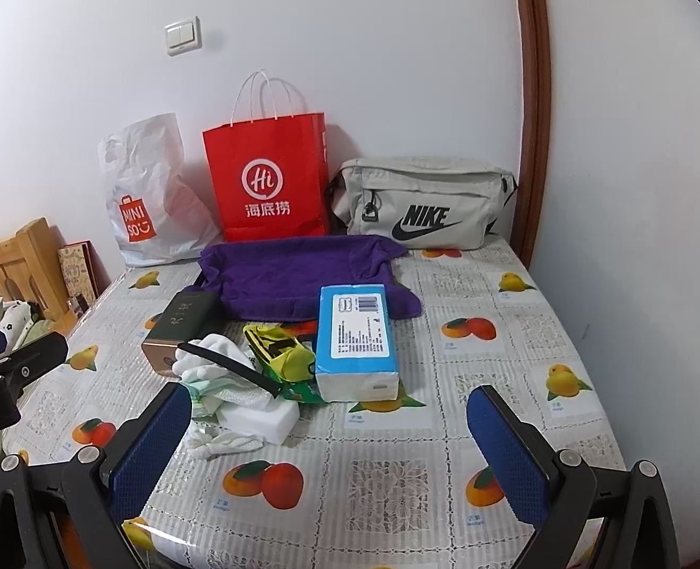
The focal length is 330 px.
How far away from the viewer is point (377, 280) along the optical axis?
535 mm

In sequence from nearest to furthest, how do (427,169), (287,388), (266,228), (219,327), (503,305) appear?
(287,388) → (219,327) → (503,305) → (427,169) → (266,228)

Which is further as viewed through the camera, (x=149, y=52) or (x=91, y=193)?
(x=91, y=193)

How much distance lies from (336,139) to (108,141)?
502 millimetres

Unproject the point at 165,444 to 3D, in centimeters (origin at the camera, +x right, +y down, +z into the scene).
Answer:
(-5.6, 4.9, 7.9)

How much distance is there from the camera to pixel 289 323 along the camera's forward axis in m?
0.484

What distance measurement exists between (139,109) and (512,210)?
996 millimetres

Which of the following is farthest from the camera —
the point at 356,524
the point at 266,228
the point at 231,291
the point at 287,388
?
the point at 266,228

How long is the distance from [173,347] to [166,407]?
1.063 feet

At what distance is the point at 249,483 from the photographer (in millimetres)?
275

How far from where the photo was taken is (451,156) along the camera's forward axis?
2.147 feet

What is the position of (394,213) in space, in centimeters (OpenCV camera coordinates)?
(8.8, -13.9, 62.3)

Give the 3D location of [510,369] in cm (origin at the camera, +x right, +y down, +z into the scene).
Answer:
(21.6, 11.1, 39.0)

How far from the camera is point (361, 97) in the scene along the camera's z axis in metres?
0.634

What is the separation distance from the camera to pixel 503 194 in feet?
2.136

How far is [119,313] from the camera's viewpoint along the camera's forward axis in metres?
0.516

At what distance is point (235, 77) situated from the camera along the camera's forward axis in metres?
0.594

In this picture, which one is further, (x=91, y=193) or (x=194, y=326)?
(x=91, y=193)

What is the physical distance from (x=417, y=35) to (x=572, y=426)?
76.4 cm

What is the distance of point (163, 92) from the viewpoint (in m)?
0.593

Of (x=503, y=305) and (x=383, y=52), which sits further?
(x=383, y=52)

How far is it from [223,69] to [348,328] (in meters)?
0.640

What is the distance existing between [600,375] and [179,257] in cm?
90.4
